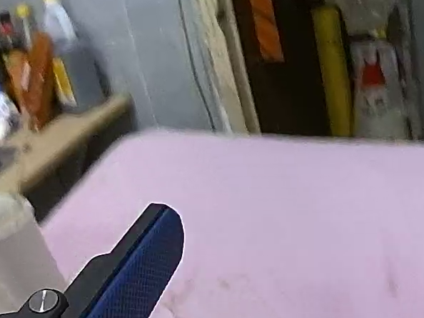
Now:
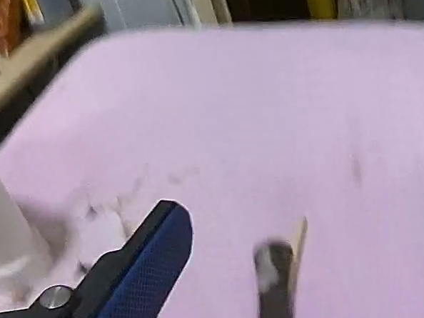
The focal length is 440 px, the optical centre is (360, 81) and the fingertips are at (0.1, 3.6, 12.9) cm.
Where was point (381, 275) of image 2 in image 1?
out of view
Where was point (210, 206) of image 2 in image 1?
[260, 310]
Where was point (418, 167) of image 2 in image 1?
out of view
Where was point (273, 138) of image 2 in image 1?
[315, 252]
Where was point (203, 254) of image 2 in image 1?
out of view
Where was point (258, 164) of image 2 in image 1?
[303, 275]
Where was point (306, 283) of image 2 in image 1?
out of view
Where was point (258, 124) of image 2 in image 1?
[301, 238]
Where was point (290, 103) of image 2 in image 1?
[329, 220]
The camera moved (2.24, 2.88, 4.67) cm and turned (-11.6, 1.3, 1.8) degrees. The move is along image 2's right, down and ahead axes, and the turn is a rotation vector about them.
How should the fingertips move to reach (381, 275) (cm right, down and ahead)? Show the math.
In image 1: out of view, so can't triangulate
Estimated depth ~ 21.0 cm
Right of the camera ~ 1.1 cm
Down from the camera ~ 10.0 cm
From the fingertips = (right, down, depth) - fingertips = (1.1, 10.0, 21.0) - (0.1, 3.6, 12.9) = (1.0, 6.4, 8.1) cm
Between the fingers? no
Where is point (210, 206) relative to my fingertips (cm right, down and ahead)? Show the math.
In image 1: (260, 310)
Lens distortion: large, but it mostly cancels out here
Without the rotation = (260, 310) rotated by (11.6, -1.3, -1.8) degrees = (263, 210)
Parallax in x = 263 - 210 = 53 px
Pixels from centre = 263 - 360 = -97 px
Depth = (focal length * move right - pixels from centre * move ahead) / parallax = (440 * 2.24 - (-97) * 4.67) / 53 = (985.6 - (-452.99)) / 53 = 1438.59 / 53 = 27.1 cm
Right of the camera ~ -10.0 cm
Down from the camera ~ 8.3 cm
From the fingertips = (right, down, depth) - fingertips = (-10.0, 8.3, 27.1) - (0.1, 3.6, 12.9) = (-10.1, 4.7, 14.2) cm
Between the fingers? no
